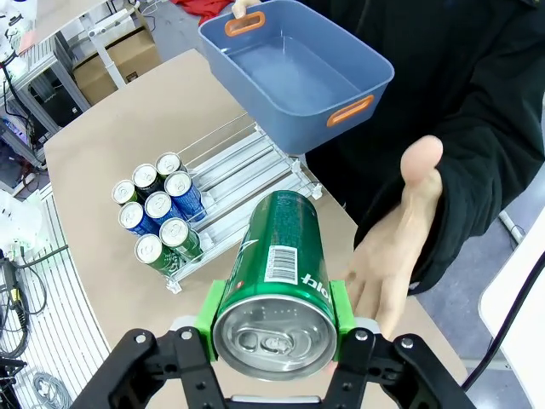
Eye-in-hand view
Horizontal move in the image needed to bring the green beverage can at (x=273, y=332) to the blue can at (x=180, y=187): left.
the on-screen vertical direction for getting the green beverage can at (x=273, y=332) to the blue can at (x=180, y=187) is up
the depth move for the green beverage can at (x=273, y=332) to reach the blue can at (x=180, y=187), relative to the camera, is farther
